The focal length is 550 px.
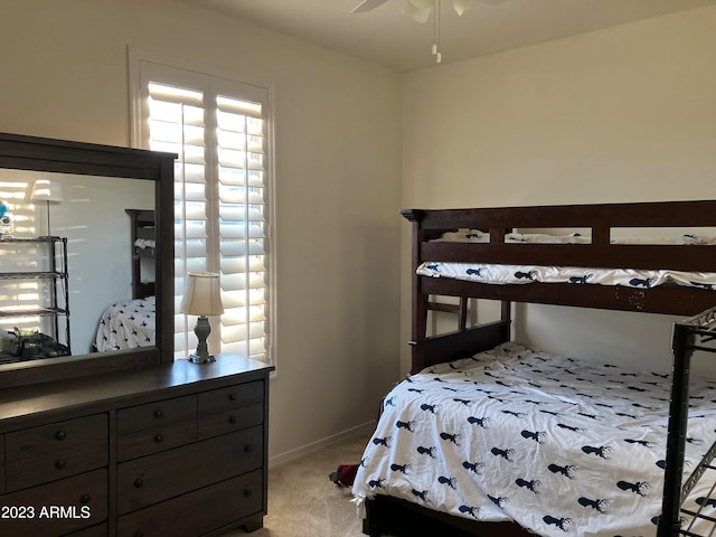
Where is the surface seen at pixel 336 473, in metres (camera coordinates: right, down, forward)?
(-0.12, 1.13, 3.03)

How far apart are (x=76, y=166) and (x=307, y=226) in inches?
54.8

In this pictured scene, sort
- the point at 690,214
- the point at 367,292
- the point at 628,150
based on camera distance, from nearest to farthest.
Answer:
the point at 690,214 < the point at 628,150 < the point at 367,292

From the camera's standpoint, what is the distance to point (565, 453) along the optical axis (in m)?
2.00

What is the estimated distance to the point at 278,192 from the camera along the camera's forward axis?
3188 millimetres

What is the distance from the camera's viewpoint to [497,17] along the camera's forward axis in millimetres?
2881

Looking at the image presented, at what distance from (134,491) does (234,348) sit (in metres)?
1.00

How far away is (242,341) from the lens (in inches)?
120

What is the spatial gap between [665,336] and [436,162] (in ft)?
5.82

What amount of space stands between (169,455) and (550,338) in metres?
2.27

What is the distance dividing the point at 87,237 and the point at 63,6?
0.99 meters

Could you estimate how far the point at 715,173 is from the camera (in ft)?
9.12

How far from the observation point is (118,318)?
243 cm

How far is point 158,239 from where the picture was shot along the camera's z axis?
2.53 metres

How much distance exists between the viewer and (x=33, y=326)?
7.23ft

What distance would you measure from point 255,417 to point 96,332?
2.57 ft

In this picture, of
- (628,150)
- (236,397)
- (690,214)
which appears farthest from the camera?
(628,150)

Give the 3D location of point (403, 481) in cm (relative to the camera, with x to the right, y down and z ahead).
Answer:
(20, 93, 240)

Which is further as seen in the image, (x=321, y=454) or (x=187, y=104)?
(x=321, y=454)

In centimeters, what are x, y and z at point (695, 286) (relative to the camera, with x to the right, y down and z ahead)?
(120, 7, 197)

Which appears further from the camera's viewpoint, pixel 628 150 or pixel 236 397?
pixel 628 150

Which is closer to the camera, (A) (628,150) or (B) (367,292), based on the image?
(A) (628,150)

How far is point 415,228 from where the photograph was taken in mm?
2783
